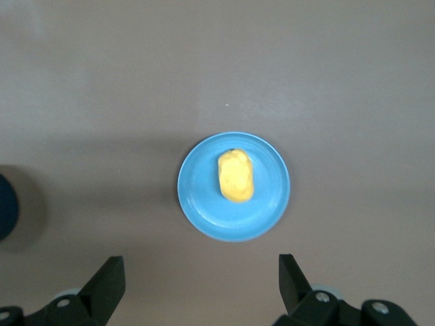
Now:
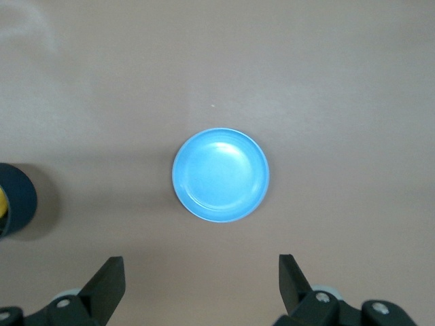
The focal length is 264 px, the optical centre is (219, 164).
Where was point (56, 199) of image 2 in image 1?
[42, 207]
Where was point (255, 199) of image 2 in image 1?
[272, 215]
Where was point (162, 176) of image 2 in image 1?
[164, 184]
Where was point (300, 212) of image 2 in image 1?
[322, 230]
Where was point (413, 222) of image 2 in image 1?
out of view
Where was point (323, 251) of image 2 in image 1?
[347, 275]
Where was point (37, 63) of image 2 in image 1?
[20, 47]
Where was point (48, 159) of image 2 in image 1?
[32, 161]
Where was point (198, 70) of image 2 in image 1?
[210, 63]
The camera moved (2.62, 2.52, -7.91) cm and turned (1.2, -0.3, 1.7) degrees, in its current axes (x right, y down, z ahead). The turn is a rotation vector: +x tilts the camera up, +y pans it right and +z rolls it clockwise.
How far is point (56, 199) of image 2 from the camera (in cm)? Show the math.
In image 1: (42, 207)
Lens distortion: small
Corrected for the turn = (42, 207) rotated by (-1.2, 0.3, -1.7) degrees = (45, 218)
Parallax in y = 218 - 199 = 19 px
Pixels from centre = 218 - 164 = 54 px
Depth = (focal length × move down - pixels from centre × move ahead) / parallax = (264 × 2.52 - 54 × (-7.91)) / 19 = (665.28 - (-427.14)) / 19 = 1092.42 / 19 = 57.5 cm
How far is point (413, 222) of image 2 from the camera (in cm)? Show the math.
In image 1: out of view, so can't triangulate
Depth by eye ≈ 57.4 cm
